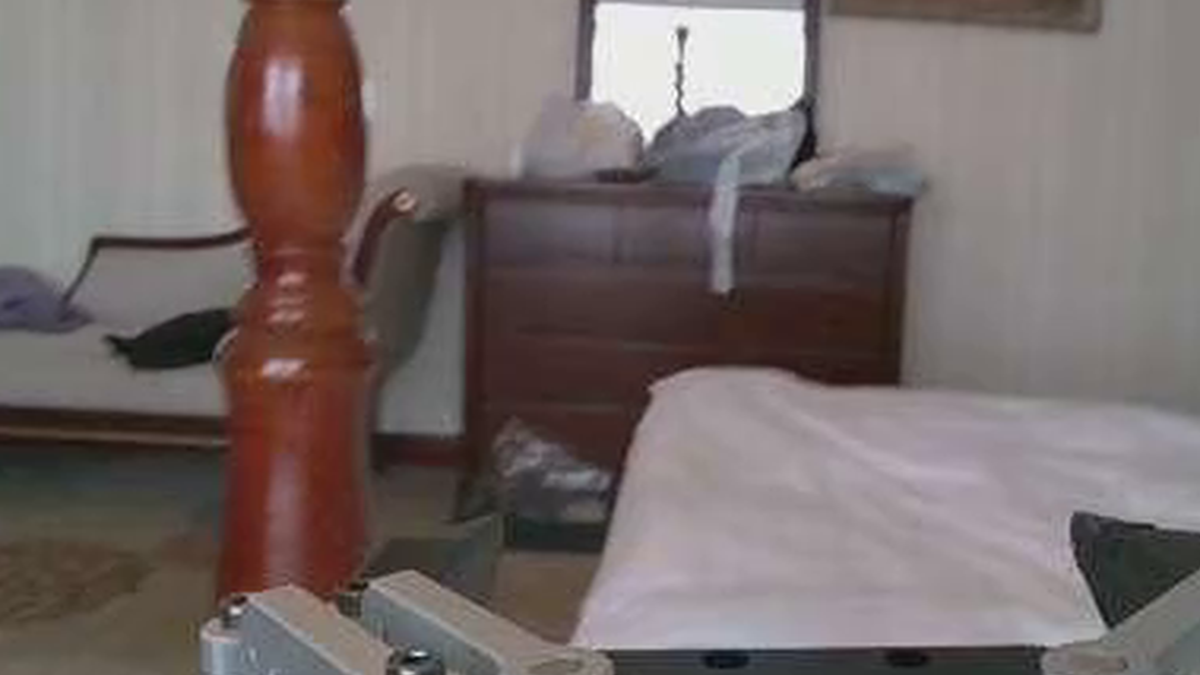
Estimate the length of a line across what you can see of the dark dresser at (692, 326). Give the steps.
Actual span ≈ 113.8 cm
Edges: (467, 326), (900, 326)
Span in the image = 900 − 467 = 433 px
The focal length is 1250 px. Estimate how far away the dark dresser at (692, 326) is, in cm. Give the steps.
Distance from the camera = focal length × actual span ÷ span in the image = 1250 × 113.8 ÷ 433 = 328.5 cm
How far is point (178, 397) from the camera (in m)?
2.99
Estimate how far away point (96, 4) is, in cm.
370.9
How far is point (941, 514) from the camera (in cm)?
118.7
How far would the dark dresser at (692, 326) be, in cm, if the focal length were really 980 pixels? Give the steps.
Distance from the camera = focal length × actual span ÷ span in the image = 980 × 113.8 ÷ 433 = 257.6 cm
